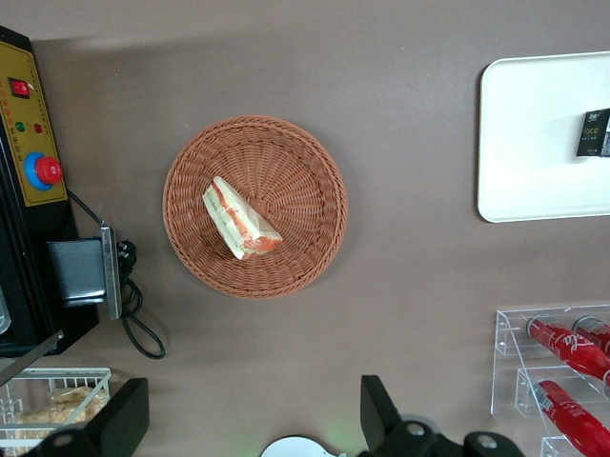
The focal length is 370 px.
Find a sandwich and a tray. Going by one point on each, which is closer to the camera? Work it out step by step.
Sandwich: pixel (240, 219), depth ≈ 54.6 cm
Tray: pixel (533, 143), depth ≈ 61.8 cm
Comparison: 54.6 < 61.8
Closer: sandwich
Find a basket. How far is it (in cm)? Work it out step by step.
Location: (305, 170)
Opposite edges: (163, 207), (347, 207)
Size in the image = 347 - 163 = 184 px
Actual size ≈ 29.1 cm
Distance from the camera = focal length × actual size / size in the image = 370 × 29.1 / 184 = 58.5 cm
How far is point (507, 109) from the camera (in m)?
0.61
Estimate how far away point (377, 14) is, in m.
0.58
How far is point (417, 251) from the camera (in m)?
0.66
